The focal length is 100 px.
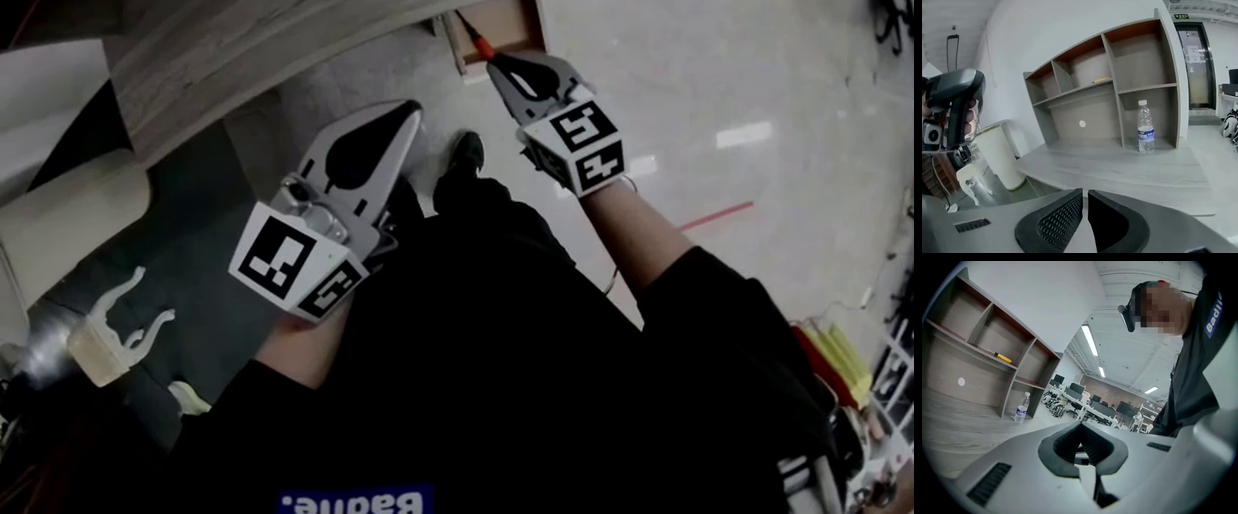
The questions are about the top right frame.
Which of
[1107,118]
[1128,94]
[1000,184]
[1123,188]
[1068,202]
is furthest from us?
[1000,184]

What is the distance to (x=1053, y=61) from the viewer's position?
1.794ft

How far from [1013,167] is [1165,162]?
50.14 inches

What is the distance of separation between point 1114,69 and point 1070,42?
1.248 feet

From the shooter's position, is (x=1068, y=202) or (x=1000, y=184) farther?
(x=1000, y=184)

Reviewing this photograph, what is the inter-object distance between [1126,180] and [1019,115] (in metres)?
1.242

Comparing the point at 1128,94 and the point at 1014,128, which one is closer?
the point at 1128,94

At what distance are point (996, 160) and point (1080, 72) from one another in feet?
3.645

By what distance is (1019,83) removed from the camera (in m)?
0.960

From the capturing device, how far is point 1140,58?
1.407 ft

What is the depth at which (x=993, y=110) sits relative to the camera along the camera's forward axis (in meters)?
1.583

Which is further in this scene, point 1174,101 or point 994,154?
point 994,154

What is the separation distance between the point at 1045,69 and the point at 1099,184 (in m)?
0.723

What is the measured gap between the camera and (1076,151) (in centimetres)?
59.2

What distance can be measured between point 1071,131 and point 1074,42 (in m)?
0.608

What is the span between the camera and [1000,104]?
135.5cm

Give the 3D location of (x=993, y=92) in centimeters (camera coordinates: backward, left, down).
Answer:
(-135.7, 132.5, -55.3)

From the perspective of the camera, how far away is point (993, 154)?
2.814 feet

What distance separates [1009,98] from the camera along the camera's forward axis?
1.149m

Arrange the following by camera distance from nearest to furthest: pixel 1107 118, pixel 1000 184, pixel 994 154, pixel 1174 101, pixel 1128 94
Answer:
1. pixel 1174 101
2. pixel 1128 94
3. pixel 1107 118
4. pixel 994 154
5. pixel 1000 184

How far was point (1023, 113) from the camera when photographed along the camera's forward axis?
109.3 cm

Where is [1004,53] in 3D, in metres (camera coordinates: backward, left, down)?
(-0.939, 0.845, -0.845)

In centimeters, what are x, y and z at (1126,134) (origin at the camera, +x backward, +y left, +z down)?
(-52.8, -24.6, 4.2)
